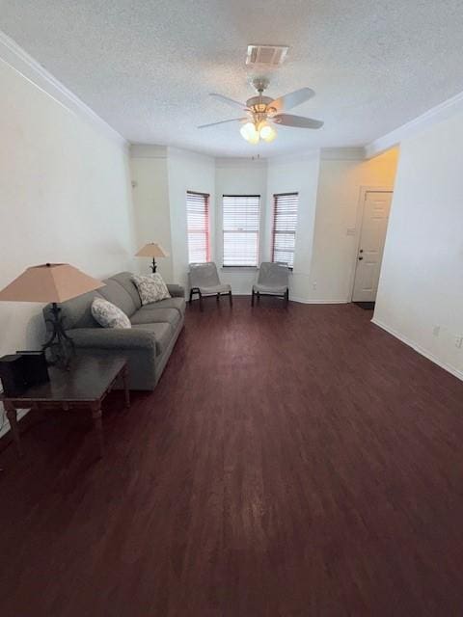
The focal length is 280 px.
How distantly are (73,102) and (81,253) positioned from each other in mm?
1466

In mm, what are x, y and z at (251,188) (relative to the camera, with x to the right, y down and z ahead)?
(387, -2348, 5547)

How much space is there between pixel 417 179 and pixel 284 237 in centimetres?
248

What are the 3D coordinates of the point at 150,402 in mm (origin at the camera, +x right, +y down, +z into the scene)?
(-691, 807, 2434)

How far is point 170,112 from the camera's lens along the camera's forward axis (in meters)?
3.14

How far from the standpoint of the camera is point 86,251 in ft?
10.6

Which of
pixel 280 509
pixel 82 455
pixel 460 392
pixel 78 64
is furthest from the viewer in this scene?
pixel 460 392

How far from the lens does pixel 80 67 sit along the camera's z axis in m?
2.27

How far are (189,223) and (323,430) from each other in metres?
4.30

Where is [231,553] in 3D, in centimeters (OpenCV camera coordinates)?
(0, 115, 133)

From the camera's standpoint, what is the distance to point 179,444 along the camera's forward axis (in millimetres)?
1974

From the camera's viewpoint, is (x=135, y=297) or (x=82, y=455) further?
(x=135, y=297)

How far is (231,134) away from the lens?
389 centimetres

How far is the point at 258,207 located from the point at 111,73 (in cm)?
366

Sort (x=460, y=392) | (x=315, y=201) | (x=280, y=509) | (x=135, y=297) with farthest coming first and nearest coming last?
1. (x=315, y=201)
2. (x=135, y=297)
3. (x=460, y=392)
4. (x=280, y=509)

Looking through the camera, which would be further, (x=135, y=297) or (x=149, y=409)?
(x=135, y=297)

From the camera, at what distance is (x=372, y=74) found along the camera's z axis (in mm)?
2316

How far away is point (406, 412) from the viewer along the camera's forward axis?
2350 millimetres

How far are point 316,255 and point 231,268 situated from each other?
172 centimetres

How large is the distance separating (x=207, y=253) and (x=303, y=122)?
3.45m

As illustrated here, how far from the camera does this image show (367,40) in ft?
6.22

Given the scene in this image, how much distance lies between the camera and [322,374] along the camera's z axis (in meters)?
2.92

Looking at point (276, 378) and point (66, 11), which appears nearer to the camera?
point (66, 11)
